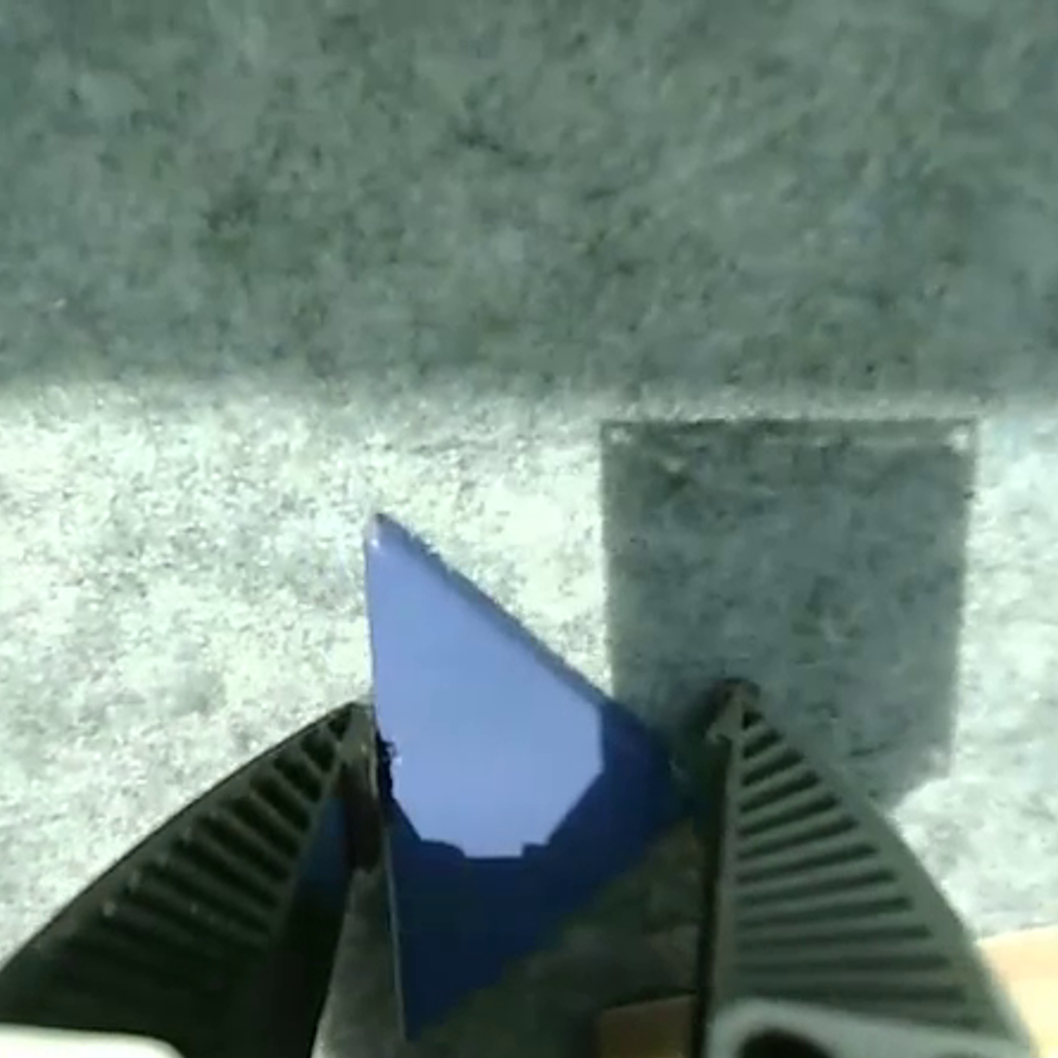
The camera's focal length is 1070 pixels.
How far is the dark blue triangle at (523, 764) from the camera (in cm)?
11.6
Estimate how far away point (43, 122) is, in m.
0.094
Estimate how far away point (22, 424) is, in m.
0.104
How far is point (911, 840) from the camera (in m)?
0.122
